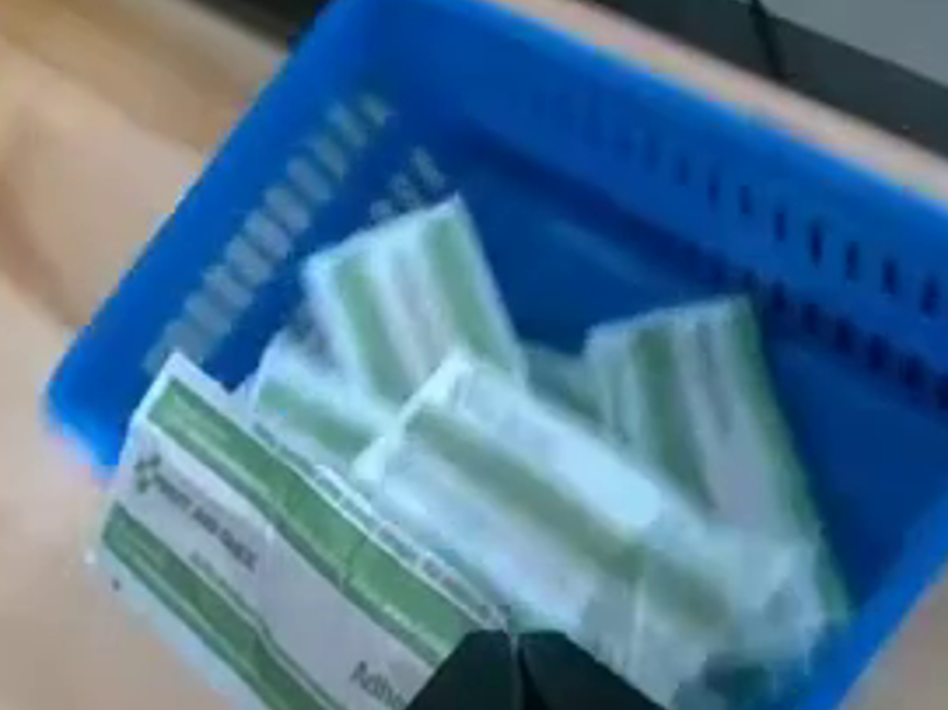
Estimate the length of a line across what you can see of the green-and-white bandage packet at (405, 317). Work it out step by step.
Physical size ≈ 3.5 cm
Edge pixels: (331, 347), (494, 283)
Apparent size = √((494 - 331)² + (347 - 283)²) = 175 px
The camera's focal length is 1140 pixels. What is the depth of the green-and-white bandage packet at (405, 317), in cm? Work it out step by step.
Distance from the camera = focal length × physical size / apparent size = 1140 × 3.5 / 175 = 22.8 cm
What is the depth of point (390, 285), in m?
0.226
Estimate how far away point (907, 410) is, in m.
0.212
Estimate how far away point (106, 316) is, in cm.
22.5
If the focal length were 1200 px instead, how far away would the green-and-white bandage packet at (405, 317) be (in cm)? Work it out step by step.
Distance from the camera = focal length × physical size / apparent size = 1200 × 3.5 / 175 = 24.0 cm
